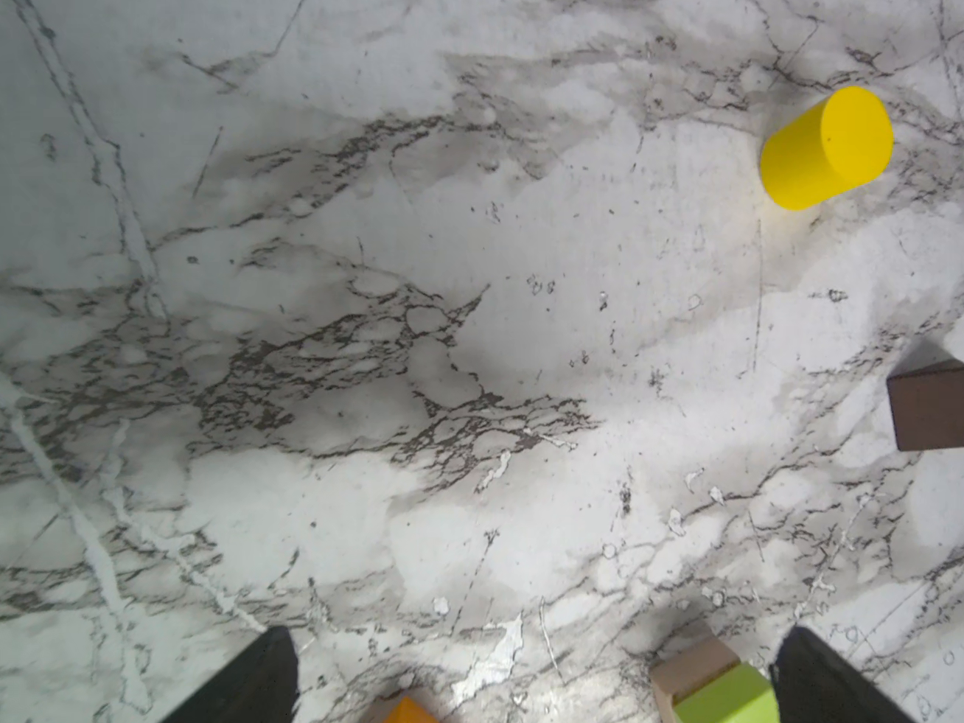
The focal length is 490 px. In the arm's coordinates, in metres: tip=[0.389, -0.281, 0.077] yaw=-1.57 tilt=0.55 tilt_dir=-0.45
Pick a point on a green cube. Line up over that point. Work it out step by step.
Green cube: at (728, 716)
Going straight down, the gripper lands at: (475, 544)
Gap right in the picture ≈ 0.073 m
Gap up in the picture ≈ -0.046 m
Picture right, in the arm's axes = (cos(yaw), sin(yaw)) = (cos(-1.57), sin(-1.57)) = (0.001, -1.000)
Picture up, in the arm's axes = (-sin(yaw), cos(yaw)) = (1.000, 0.001)
Move = gap right × picture right + gap up × picture up = 0.073 × (0.001, -1.000) + (-0.046) × (1.000, 0.001) = (-0.046, -0.073) m
Goal = tip + move = (0.389, -0.281) + (-0.046, -0.073) = (0.343, -0.354) m
Distance to move = √((-0.046)² + (-0.073)²) = 0.086 m
Already lined up (within 0.02 m)? 0.086 ≥ 0.02, so no
